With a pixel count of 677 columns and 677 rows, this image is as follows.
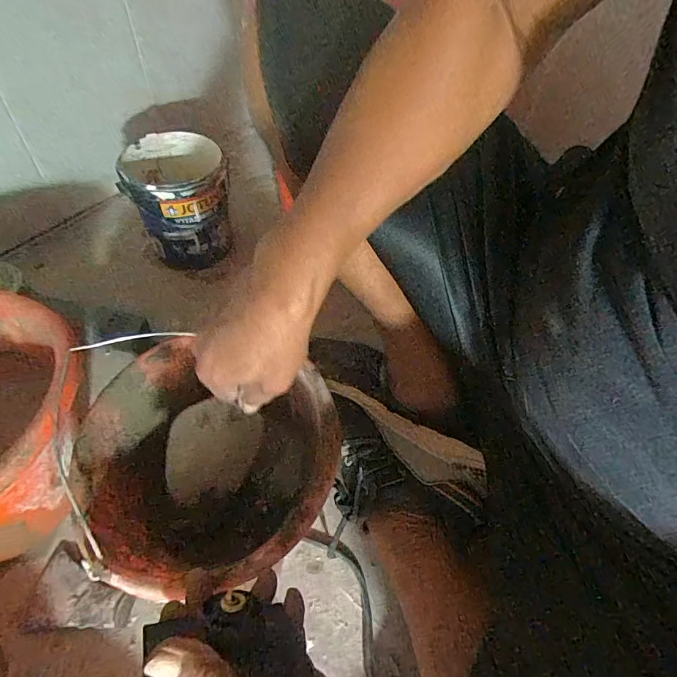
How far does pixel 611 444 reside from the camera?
242mm

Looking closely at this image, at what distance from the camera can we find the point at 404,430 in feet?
1.643

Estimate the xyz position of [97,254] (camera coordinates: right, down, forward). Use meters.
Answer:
(-0.423, -0.147, 0.781)

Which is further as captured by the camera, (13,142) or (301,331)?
(13,142)

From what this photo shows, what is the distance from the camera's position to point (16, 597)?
45.9 cm

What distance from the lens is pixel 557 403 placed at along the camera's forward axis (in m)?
0.268

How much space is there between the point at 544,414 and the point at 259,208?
79.0 centimetres

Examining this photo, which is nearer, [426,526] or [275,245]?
[275,245]

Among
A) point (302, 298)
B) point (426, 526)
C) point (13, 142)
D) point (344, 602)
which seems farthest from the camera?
point (13, 142)

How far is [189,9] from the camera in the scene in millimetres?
972

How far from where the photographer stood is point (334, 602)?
0.475m

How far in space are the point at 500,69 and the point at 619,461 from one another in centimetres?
25.4

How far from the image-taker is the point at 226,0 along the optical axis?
1.009 m

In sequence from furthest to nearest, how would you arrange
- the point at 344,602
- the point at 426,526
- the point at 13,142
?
the point at 13,142 → the point at 344,602 → the point at 426,526

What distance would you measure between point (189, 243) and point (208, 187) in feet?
0.358

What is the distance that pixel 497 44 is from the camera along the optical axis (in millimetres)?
283

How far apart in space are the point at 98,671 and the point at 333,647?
0.755ft

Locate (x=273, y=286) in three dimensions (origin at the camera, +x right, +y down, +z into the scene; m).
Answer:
(-0.044, -0.035, 0.303)

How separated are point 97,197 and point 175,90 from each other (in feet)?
1.009

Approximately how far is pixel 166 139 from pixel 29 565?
2.032 ft

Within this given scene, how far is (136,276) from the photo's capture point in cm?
77.8

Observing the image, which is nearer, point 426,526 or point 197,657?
point 197,657

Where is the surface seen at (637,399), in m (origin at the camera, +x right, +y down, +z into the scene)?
(0.151, 0.031, 0.225)
